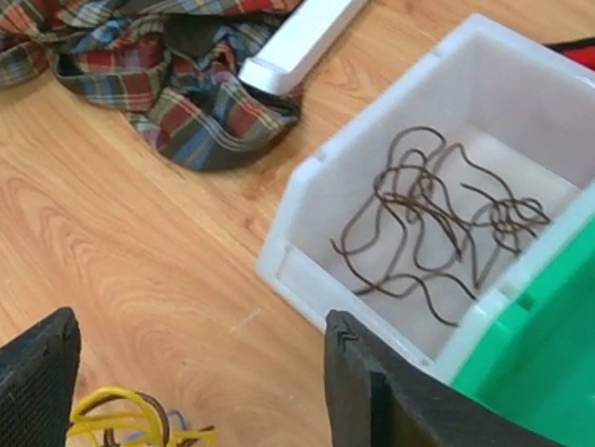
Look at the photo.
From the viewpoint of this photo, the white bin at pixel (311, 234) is 38 centimeters away.
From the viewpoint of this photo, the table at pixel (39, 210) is 46 centimeters away.
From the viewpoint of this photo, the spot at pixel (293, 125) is 47 centimeters away.
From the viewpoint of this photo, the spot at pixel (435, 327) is 38 centimeters away.
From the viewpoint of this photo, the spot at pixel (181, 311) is 41 centimeters away.
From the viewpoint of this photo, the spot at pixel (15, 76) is 51 centimeters away.
